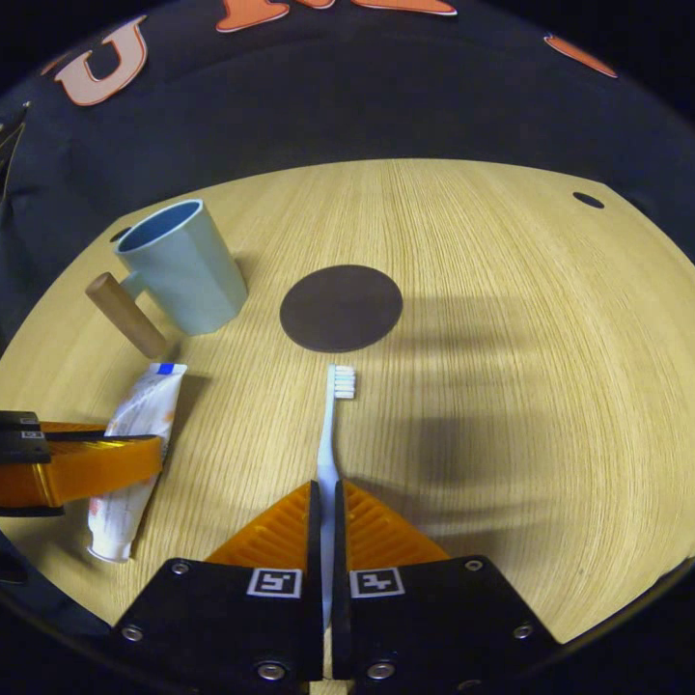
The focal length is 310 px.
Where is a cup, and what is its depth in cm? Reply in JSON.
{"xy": [180, 265], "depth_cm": 17.6}
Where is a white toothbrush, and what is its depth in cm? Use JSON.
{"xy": [331, 424], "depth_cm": 16.9}
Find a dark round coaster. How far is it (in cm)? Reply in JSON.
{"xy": [341, 308], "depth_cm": 22.7}
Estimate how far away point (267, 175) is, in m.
0.484
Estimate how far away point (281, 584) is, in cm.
6.1
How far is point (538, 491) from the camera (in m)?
0.122
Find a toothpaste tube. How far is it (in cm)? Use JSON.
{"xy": [146, 407], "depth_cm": 16.3}
